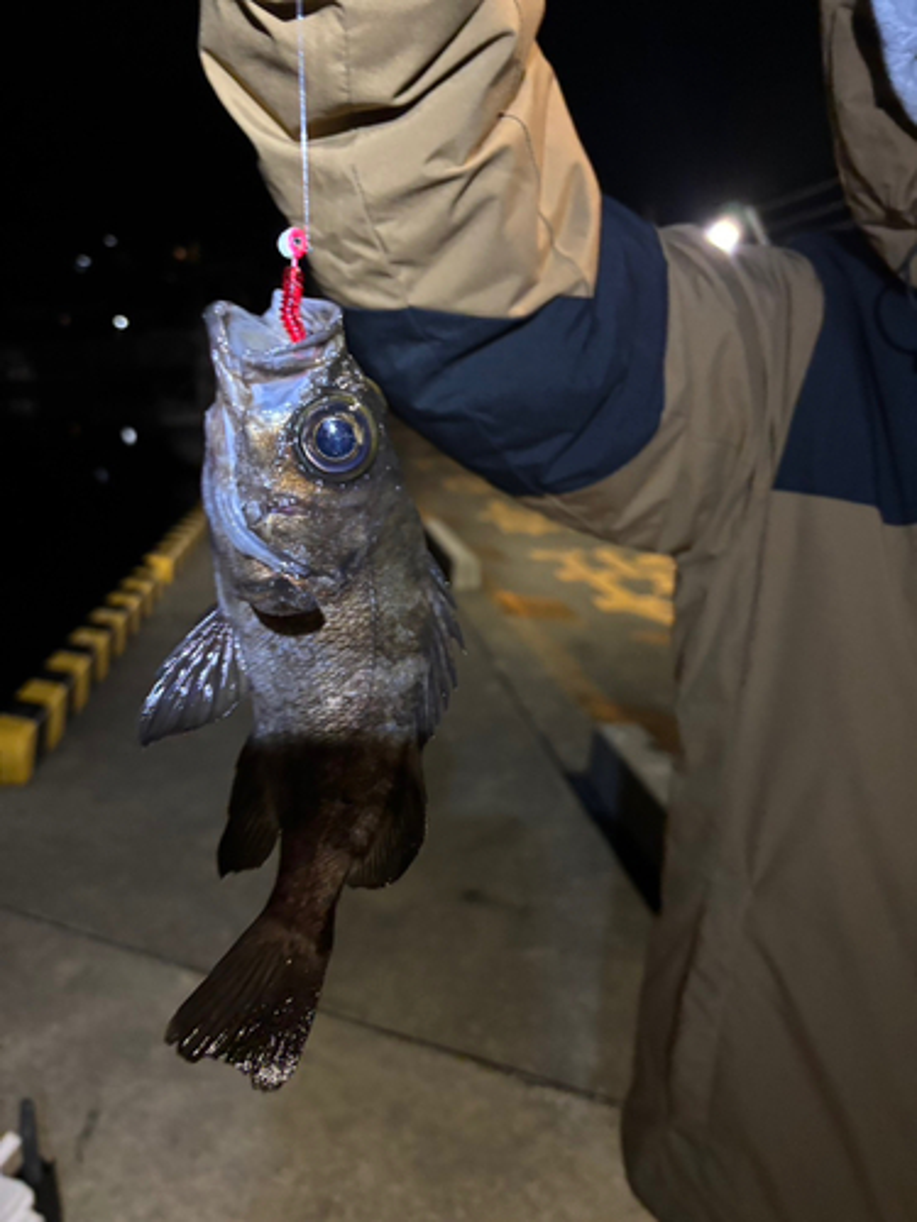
Tip to tip, the red rig thread measures about 2.7 cm.
Measured along its longest side, the fish is about 21.5 cm.
Seen from the camera, the fish lies at a depth of 28.0 cm.
